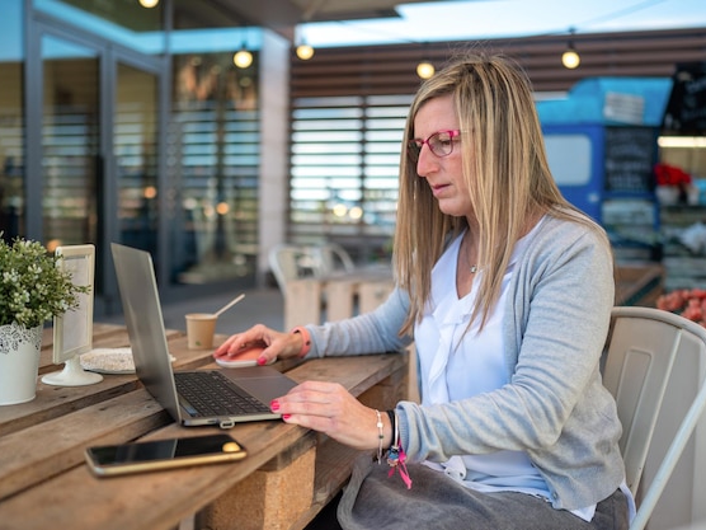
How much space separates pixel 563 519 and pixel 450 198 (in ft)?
2.23

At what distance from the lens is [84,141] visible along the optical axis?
6.74 m

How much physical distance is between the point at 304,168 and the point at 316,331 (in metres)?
8.84

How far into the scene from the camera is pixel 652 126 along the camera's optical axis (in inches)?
270

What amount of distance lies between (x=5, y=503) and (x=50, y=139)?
19.6 ft

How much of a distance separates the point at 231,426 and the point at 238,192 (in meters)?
8.63

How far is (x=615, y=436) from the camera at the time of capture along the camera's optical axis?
1.51m

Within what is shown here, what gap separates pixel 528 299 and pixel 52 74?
5.72 m

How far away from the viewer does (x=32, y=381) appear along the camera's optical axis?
140 centimetres

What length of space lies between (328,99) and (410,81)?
1203mm

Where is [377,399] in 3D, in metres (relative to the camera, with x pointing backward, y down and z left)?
(-2.02, 0.35, -0.06)

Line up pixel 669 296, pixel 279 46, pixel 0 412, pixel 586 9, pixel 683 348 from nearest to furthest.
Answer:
pixel 0 412, pixel 683 348, pixel 669 296, pixel 586 9, pixel 279 46

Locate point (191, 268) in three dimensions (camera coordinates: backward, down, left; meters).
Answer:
(-8.69, 0.04, 1.82)

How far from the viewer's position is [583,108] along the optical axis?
685 centimetres

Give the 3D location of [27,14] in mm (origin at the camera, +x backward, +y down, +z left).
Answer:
(-5782, -1870, 2435)

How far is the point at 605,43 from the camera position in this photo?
9.24 m

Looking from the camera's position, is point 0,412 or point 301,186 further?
point 301,186

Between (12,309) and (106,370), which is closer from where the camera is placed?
(12,309)

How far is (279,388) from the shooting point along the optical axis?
1.51 meters

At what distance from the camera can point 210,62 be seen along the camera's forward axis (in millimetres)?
8795

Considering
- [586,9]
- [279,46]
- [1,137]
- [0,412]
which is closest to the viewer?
[0,412]

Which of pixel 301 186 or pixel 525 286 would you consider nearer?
pixel 525 286

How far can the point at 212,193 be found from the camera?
918 cm
